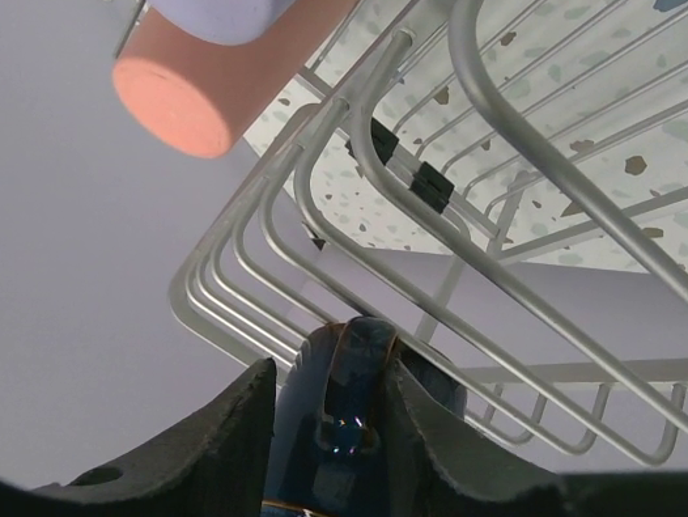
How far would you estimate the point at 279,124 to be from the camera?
507 millimetres

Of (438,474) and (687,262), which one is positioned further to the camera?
(687,262)

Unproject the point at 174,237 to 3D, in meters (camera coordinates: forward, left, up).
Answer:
(0.540, 0.178, 0.022)

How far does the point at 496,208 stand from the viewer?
0.46 metres

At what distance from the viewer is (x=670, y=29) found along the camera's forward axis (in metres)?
0.27

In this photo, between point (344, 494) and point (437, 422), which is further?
point (344, 494)

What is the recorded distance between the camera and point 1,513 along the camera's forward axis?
0.114 ft

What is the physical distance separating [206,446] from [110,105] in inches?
18.46

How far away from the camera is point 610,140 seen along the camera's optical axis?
32.2 cm

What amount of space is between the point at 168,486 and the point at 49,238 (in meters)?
0.45

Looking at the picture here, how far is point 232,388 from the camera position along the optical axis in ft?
0.36

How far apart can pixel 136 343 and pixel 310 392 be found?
423 millimetres

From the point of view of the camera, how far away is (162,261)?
531 millimetres

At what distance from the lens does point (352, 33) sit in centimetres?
37.4

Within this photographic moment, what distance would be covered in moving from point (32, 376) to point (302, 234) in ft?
1.18

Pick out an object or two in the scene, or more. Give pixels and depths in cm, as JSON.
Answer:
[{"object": "dark blue-black cup", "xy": [349, 409], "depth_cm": 13.5}]

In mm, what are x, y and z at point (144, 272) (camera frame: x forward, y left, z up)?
(516, 200, -15)

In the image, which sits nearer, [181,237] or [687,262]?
[687,262]
